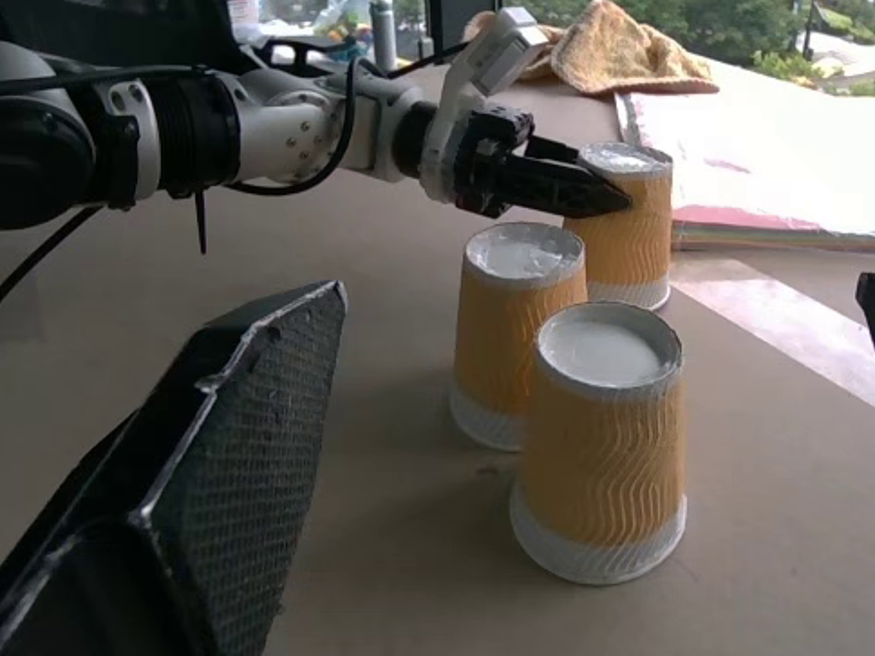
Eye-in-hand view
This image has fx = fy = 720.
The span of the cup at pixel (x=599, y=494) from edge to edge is 5.9 cm.
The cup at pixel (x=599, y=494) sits 25.2 cm from the camera.
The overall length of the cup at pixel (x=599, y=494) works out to 10.0 cm.
